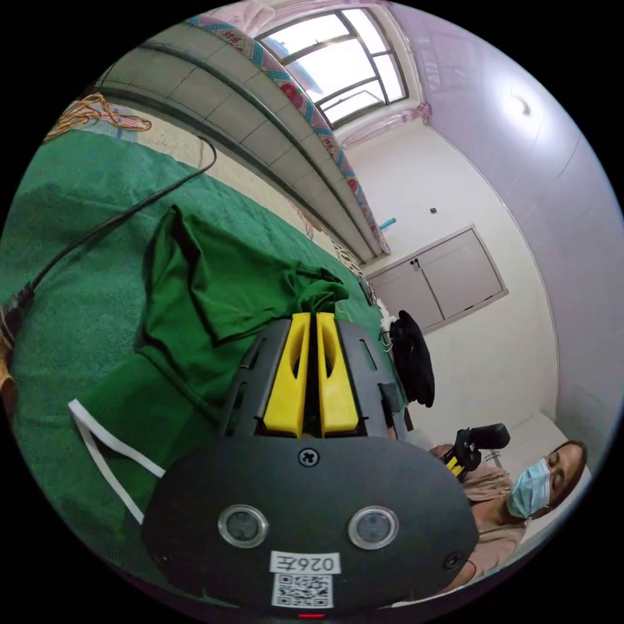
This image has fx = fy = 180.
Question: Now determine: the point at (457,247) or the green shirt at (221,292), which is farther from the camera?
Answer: the point at (457,247)

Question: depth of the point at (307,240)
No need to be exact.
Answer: around 53 cm

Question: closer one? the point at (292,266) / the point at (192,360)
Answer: the point at (192,360)

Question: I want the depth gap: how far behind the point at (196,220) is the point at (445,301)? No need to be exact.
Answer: around 209 cm

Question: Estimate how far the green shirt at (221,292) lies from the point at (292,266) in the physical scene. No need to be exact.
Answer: around 18 cm

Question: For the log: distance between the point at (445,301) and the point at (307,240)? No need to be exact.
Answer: around 259 cm

